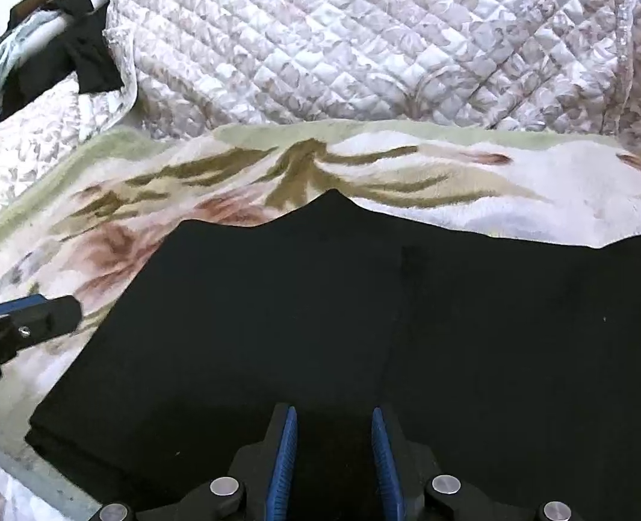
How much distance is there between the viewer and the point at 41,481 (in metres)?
0.135

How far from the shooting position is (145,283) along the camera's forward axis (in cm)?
22.7

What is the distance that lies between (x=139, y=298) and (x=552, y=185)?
34.4 centimetres

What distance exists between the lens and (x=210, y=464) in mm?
122

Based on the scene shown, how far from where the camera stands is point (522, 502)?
3.65 inches

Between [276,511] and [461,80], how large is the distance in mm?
489

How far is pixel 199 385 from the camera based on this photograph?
0.510ft

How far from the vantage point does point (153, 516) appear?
0.063 meters

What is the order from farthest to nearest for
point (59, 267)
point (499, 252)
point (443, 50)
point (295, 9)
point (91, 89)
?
point (91, 89) > point (295, 9) > point (443, 50) > point (59, 267) > point (499, 252)

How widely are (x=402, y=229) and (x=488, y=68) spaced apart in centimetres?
33.0

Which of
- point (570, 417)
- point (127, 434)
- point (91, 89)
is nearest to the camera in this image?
point (570, 417)

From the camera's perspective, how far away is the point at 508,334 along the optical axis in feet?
0.494

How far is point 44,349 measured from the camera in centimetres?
22.3

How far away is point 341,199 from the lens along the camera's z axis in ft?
0.833

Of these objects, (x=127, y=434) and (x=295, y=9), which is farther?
(x=295, y=9)

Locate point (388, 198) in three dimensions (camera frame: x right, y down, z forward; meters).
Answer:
(0.056, -0.053, 0.304)

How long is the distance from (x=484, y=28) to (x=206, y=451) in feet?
1.651

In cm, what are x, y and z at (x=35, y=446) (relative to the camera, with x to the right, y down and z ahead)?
(-15.8, 9.1, 13.7)

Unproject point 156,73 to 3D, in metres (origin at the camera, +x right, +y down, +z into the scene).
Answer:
(-0.271, -0.324, 0.521)

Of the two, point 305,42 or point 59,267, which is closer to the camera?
point 59,267

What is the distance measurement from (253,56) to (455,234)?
441 millimetres

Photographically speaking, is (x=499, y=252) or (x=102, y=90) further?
(x=102, y=90)

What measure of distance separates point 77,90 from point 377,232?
609 millimetres
